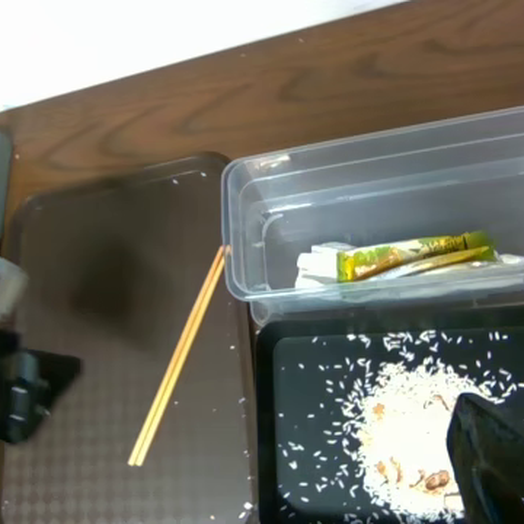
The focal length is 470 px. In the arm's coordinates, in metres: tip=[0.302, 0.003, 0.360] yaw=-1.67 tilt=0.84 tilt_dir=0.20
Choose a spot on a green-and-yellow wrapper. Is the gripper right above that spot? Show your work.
Green-and-yellow wrapper: pixel (364, 262)
Going straight down, the gripper lands at: (337, 440)
Offset right in the image ≈ 0.038 m
Offset up in the image ≈ 0.151 m
Image right, in the arm's axes = (cos(yaw), sin(yaw)) = (cos(-1.67), sin(-1.67)) = (-0.099, -0.995)
Image up, in the arm's axes = (-sin(yaw), cos(yaw)) = (0.995, -0.099)
Move = offset right × image right + offset up × image up = 0.038 × (-0.099, -0.995) + 0.151 × (0.995, -0.099) = (0.146, -0.053) m
Goal = tip + move = (0.302, 0.003) + (0.146, -0.053) = (0.448, -0.050) m
Length of the move = √(0.146² + (-0.053)²) = 0.155 m
Lined up (within 0.02 m)? 0.155 ≥ 0.02, so no
